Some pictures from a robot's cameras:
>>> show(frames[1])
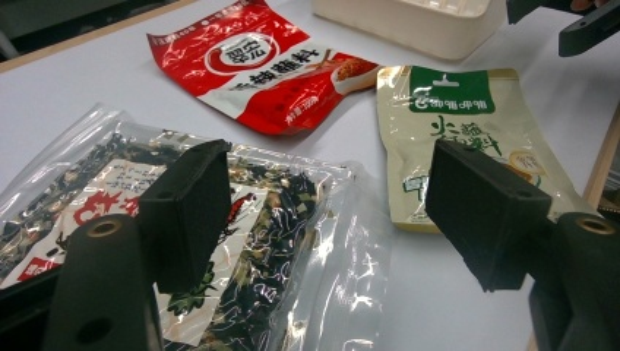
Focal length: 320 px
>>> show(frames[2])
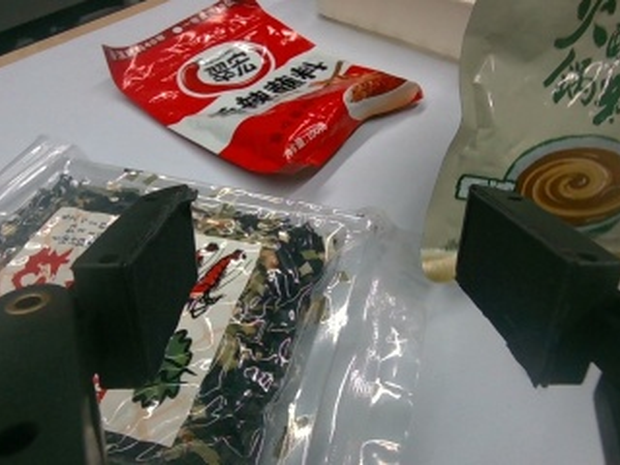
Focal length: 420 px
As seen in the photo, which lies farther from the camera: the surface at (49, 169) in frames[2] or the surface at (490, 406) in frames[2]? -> The surface at (49, 169) in frames[2].
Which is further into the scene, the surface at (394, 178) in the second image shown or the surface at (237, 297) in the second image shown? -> The surface at (394, 178) in the second image shown.
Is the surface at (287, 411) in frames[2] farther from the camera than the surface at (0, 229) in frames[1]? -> No.
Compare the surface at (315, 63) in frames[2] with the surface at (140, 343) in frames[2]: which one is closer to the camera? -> The surface at (140, 343) in frames[2].
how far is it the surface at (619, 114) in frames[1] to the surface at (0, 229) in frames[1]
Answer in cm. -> 48.2 centimetres.
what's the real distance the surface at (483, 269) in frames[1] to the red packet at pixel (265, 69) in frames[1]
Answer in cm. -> 29.3 centimetres.
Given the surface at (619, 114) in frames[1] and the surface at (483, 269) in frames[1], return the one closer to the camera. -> The surface at (483, 269) in frames[1].
